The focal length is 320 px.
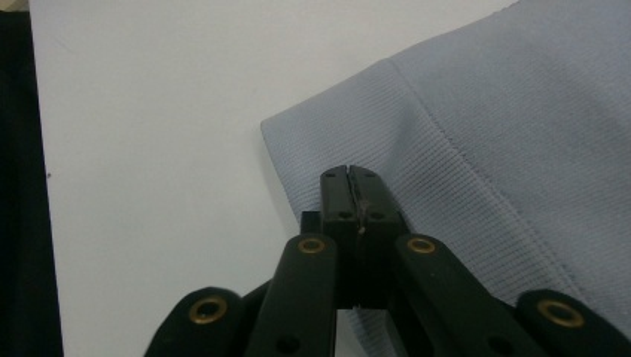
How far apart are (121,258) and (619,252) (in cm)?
15.7

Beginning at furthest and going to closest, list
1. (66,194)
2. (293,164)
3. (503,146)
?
(66,194)
(293,164)
(503,146)

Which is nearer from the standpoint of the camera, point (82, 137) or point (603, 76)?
point (603, 76)

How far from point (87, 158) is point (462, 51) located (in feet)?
0.53

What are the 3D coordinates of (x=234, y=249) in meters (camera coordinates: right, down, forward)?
(-0.030, 0.027, 0.122)

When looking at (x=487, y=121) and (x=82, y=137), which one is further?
(x=82, y=137)

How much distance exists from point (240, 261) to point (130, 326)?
0.04m

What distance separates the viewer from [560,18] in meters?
0.10

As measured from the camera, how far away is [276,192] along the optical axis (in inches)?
5.08

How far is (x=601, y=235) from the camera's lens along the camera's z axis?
7.8 centimetres

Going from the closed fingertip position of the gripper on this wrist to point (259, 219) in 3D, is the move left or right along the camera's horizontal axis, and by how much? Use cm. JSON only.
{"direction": "left", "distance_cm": 3.0}

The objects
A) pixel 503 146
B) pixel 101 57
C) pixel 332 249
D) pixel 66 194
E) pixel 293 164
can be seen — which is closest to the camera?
pixel 332 249

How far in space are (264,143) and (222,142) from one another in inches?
0.76

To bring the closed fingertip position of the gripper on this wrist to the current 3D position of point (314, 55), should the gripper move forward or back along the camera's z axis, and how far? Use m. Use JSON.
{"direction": "forward", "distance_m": 0.044}

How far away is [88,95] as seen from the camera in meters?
0.16

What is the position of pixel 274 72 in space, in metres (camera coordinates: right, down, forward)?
(-0.019, -0.051, 0.155)

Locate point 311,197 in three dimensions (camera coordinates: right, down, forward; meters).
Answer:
(-0.001, 0.006, 0.103)

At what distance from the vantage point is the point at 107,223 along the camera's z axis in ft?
0.43

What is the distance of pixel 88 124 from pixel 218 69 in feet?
0.22

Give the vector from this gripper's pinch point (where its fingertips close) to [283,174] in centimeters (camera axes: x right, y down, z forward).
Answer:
(-2.0, -0.8, 0.5)

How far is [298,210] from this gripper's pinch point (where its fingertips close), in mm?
16

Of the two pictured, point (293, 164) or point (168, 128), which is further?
point (168, 128)

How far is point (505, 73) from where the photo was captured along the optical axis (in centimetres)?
9.6

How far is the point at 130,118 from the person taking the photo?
15.4 centimetres

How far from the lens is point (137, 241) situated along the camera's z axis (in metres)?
0.13

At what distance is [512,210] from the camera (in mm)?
82
